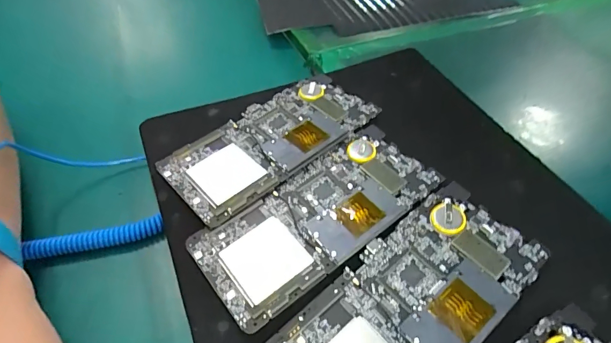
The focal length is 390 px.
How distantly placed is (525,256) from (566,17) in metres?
0.36

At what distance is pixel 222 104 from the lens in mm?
309

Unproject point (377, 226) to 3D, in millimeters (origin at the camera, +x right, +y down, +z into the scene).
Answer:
(43, 33, 229)

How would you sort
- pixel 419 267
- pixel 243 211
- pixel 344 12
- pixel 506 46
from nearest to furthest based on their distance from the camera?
pixel 419 267, pixel 243 211, pixel 344 12, pixel 506 46

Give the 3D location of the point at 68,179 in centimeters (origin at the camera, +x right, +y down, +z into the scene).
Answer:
(-17.2, 0.6, 28.5)

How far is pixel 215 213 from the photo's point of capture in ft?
0.78

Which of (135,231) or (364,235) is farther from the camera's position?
(135,231)

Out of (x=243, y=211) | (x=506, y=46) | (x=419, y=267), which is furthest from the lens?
(x=506, y=46)

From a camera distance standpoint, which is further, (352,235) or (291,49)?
(291,49)

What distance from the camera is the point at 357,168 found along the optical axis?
0.855 ft

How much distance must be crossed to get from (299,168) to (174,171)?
84 millimetres

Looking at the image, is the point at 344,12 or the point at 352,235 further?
the point at 344,12

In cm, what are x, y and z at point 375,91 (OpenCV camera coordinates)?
(6.1, -6.9, 33.6)

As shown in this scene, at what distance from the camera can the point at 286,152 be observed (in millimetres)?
267

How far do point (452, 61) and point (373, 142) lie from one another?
0.23 meters

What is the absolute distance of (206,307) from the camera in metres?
0.22

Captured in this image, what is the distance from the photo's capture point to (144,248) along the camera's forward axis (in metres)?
0.26

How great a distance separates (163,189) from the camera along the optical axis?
10.20 inches

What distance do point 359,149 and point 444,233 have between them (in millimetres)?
82

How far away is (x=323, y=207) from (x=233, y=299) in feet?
0.25

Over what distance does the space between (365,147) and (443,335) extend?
0.13 metres

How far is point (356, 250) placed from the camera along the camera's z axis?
22.3 centimetres

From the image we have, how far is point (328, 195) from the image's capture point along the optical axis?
0.25 meters
